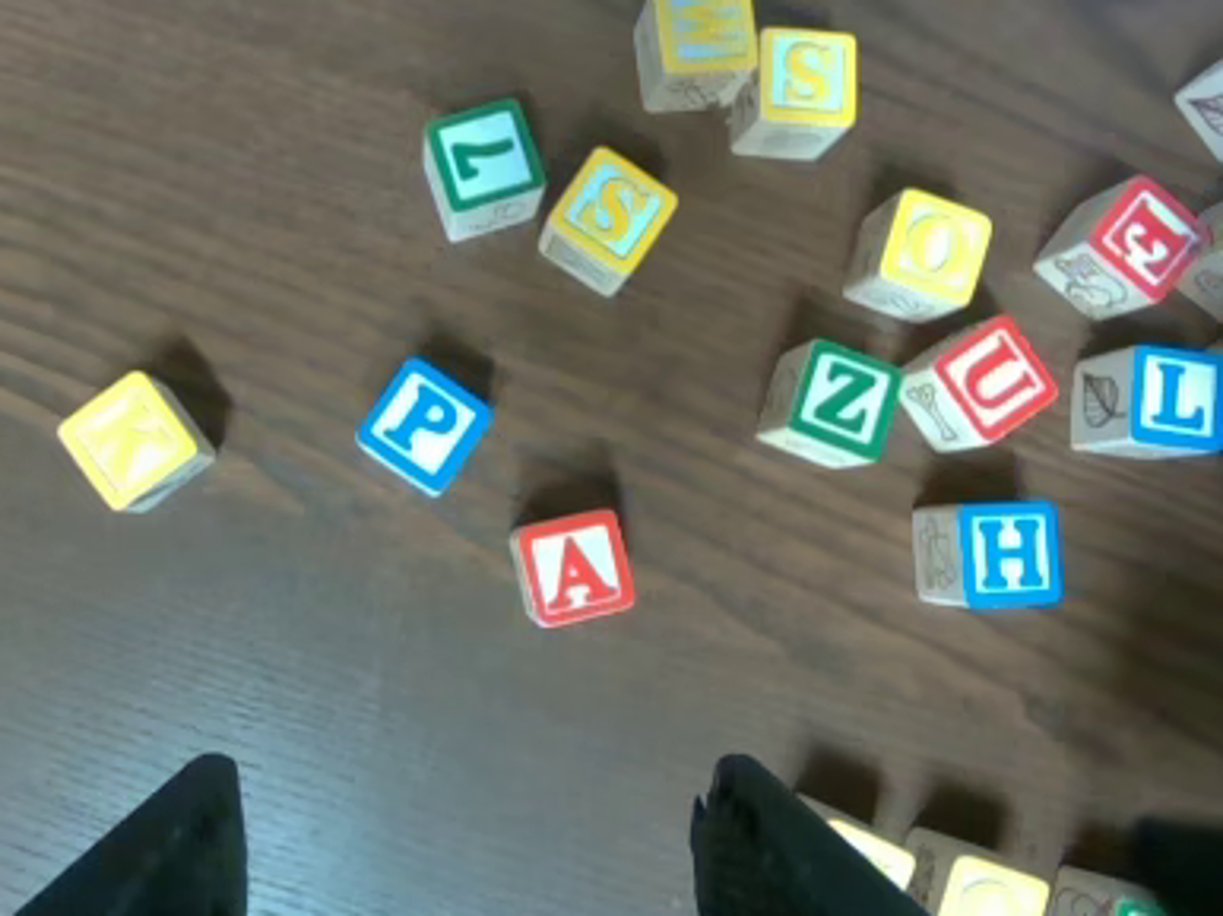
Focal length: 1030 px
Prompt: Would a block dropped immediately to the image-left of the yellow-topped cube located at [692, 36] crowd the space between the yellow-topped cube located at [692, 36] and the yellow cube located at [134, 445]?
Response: yes

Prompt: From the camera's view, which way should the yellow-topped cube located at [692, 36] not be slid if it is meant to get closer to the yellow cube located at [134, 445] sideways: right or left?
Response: right

